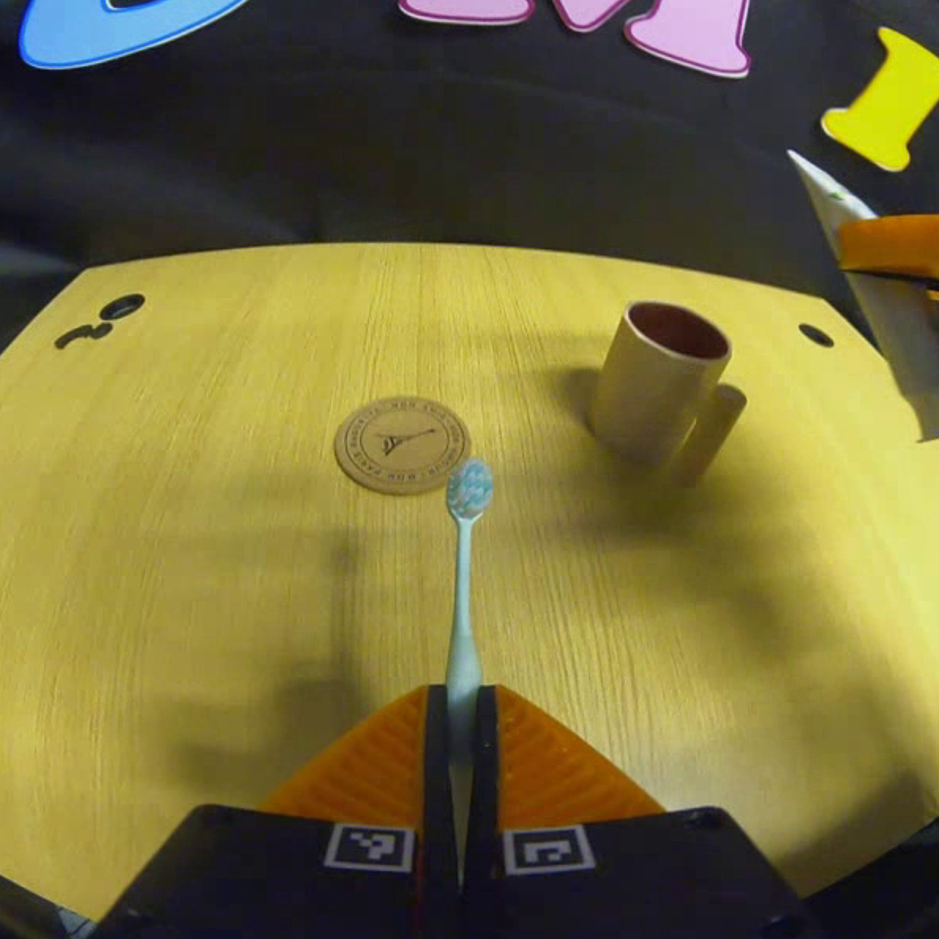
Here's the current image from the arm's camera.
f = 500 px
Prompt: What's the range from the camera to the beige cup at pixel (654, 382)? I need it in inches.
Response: Around 11.7 inches

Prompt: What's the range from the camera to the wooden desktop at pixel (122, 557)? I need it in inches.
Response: Around 9.7 inches

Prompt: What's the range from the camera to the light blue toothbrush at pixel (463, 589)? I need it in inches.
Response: Around 6.1 inches

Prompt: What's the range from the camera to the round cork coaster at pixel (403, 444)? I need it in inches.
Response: Around 13.1 inches

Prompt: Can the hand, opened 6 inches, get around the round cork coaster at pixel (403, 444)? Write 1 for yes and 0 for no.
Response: 1

